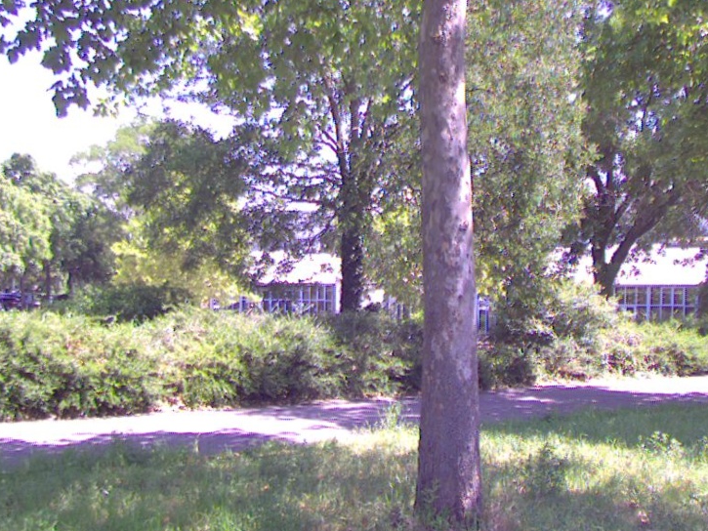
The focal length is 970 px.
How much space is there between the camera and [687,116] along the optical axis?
1728 cm

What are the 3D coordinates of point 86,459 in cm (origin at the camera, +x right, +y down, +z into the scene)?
(-223, 155, 794)

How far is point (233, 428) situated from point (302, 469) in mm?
3230

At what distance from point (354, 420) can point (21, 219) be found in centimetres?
6501

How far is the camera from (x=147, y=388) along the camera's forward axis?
12491 millimetres

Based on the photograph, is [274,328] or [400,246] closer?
[274,328]

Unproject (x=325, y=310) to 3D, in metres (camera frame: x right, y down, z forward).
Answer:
(-0.51, 0.80, 17.71)

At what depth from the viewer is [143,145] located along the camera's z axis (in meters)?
20.5

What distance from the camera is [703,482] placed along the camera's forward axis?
764cm

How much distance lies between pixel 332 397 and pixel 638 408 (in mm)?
4523

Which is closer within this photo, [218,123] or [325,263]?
[218,123]

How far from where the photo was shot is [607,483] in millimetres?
7670

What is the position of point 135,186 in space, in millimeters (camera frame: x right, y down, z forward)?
(-4731, -1630, 21037)

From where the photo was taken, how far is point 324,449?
911 cm

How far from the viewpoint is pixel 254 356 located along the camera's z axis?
1414cm

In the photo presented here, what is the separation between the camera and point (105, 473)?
741cm

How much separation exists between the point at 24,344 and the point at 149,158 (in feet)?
29.4

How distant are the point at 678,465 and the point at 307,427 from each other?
4.62 meters

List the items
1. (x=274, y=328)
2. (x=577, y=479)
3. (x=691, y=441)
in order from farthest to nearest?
(x=274, y=328), (x=691, y=441), (x=577, y=479)

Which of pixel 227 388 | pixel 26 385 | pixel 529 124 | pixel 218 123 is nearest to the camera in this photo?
pixel 26 385

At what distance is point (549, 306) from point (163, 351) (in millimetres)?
10102

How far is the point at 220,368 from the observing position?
13.7 meters
